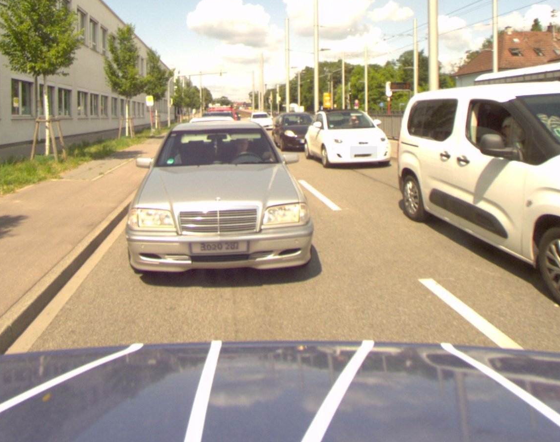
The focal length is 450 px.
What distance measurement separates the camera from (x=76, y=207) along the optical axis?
7.24 meters

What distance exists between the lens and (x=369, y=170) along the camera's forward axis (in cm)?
1245

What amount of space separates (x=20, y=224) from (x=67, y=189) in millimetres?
2790

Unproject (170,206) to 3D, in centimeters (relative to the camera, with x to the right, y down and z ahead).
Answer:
(-103, -12, 408)

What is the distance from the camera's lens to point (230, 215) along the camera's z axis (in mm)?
3906

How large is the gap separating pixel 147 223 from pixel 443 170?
3.29 meters

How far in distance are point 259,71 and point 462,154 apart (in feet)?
212

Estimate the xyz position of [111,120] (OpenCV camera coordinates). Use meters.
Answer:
(-13.28, -7.63, 32.82)

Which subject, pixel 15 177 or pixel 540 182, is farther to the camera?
pixel 15 177

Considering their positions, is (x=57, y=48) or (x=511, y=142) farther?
(x=57, y=48)

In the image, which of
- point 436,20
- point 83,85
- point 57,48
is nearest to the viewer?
point 57,48

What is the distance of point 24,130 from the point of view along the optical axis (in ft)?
58.2

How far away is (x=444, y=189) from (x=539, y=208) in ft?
5.04

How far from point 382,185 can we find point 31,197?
23.5 feet

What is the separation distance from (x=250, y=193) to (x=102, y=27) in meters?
31.0

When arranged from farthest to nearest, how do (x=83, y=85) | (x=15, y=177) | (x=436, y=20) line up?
(x=83, y=85) → (x=436, y=20) → (x=15, y=177)

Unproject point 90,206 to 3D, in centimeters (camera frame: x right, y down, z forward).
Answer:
(-328, -22, 745)

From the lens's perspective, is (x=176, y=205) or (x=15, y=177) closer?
(x=176, y=205)

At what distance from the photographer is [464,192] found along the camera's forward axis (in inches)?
191

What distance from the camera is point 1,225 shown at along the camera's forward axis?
19.6ft

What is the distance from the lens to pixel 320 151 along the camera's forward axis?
12266 mm

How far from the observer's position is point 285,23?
3410 centimetres

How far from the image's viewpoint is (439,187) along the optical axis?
17.7ft
